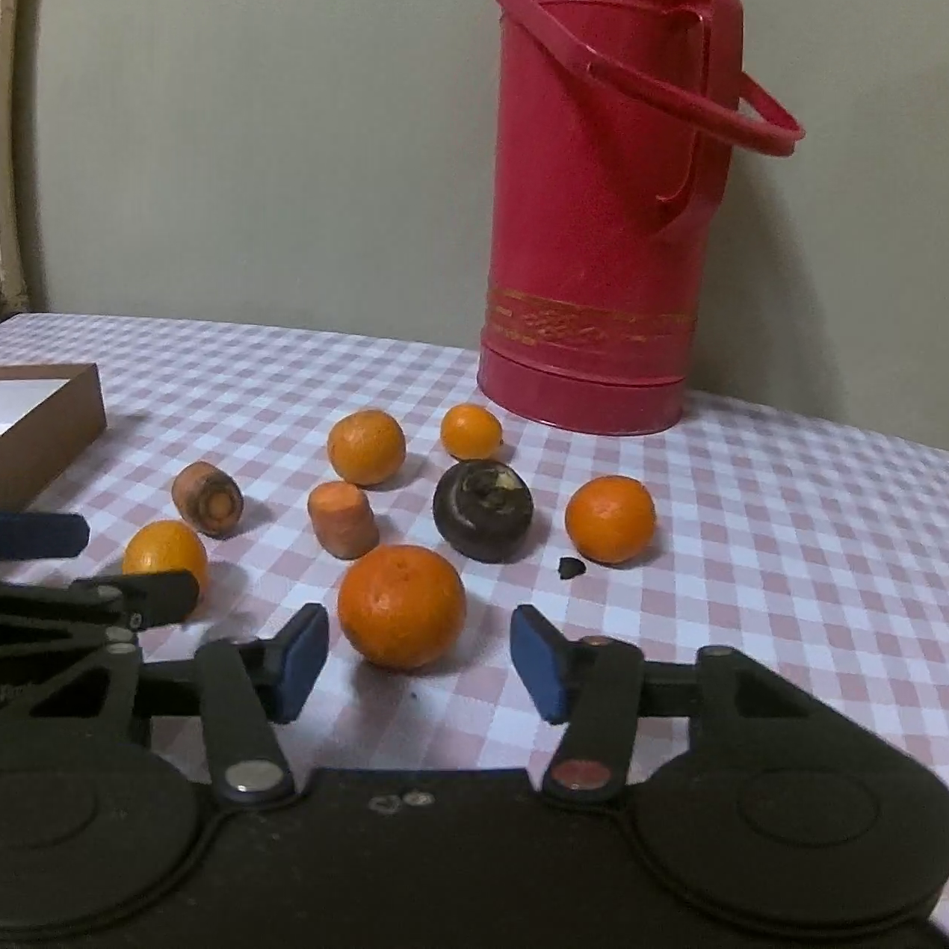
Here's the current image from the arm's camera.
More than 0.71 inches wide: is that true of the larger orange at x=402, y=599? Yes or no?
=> Yes
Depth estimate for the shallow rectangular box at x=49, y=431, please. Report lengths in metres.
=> 0.262 metres
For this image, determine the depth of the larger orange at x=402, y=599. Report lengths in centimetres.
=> 16.5 centimetres
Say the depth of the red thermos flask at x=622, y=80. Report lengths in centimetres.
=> 18.6 centimetres
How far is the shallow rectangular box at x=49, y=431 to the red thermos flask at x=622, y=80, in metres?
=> 0.341 metres
